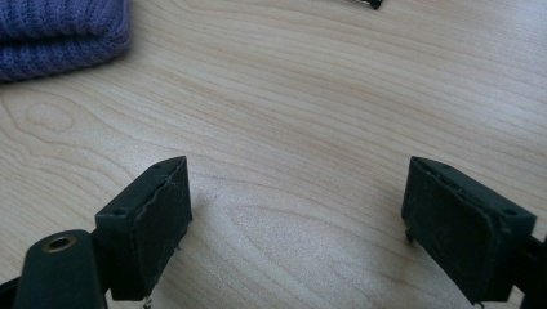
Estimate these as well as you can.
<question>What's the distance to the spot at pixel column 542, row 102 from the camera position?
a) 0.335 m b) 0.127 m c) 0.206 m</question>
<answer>b</answer>
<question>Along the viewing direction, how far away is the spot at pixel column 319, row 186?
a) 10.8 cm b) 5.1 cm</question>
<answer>a</answer>
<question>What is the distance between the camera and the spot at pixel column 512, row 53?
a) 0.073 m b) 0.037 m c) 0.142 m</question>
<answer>c</answer>
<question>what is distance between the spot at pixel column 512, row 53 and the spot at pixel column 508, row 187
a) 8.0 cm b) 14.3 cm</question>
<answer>a</answer>
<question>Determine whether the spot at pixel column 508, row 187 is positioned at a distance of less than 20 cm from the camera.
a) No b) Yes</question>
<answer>b</answer>
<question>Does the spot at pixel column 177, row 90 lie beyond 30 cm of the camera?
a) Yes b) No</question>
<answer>b</answer>
